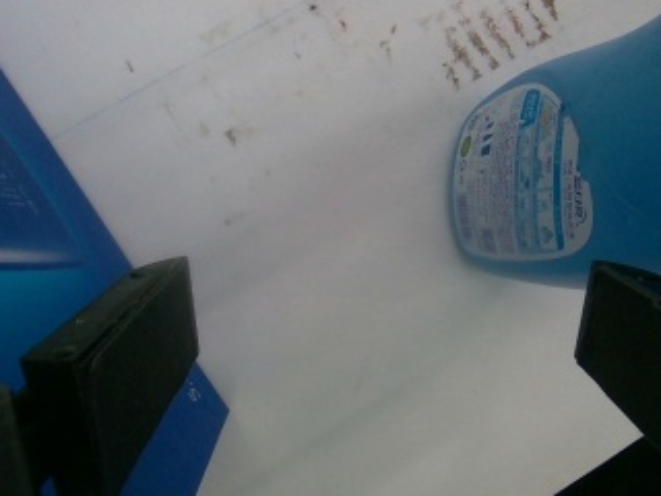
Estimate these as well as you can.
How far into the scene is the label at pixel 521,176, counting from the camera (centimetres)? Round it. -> 16 centimetres
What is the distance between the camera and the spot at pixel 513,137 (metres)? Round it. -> 0.16 metres
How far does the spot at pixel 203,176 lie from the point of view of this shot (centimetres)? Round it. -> 22 centimetres
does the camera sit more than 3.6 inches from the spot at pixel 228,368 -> yes
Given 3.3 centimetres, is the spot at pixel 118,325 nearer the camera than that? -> no
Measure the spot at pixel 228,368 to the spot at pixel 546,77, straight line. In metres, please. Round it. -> 0.19 metres
